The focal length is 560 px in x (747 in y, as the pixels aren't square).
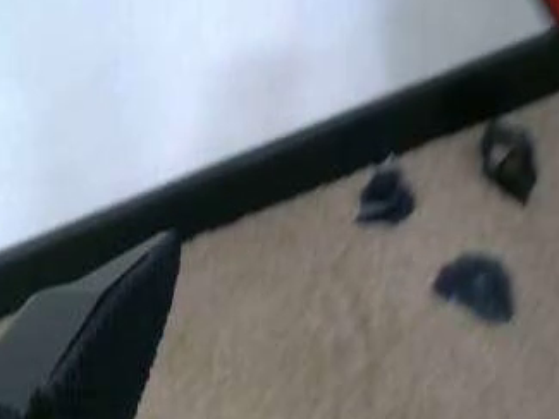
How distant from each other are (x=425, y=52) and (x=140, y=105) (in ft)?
0.765

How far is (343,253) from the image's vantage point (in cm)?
46.2

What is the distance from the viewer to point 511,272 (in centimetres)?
41.2

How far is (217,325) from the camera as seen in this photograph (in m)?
0.454

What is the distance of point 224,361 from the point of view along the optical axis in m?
0.433

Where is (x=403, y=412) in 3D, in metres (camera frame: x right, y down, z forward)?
(0.085, 0.105, 0.373)

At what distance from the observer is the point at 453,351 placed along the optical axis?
0.388 metres

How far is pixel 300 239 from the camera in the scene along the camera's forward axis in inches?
18.95

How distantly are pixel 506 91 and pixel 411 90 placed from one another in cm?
9.2

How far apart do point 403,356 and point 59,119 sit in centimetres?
28.7

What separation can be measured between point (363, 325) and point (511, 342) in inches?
4.29

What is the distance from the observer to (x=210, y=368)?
1.423 feet

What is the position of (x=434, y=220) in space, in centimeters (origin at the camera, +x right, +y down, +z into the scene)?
(13.0, 0.7, 45.6)

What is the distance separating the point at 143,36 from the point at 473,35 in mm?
266

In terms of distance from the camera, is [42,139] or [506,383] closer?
[506,383]

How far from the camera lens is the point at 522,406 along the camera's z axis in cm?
35.3

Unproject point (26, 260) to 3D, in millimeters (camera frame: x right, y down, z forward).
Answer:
(-207, 33, 495)

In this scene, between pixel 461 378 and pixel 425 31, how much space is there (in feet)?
0.709

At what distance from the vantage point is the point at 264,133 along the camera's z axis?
479 millimetres

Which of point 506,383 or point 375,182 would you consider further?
point 375,182

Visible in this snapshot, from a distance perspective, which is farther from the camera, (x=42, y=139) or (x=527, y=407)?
(x=42, y=139)
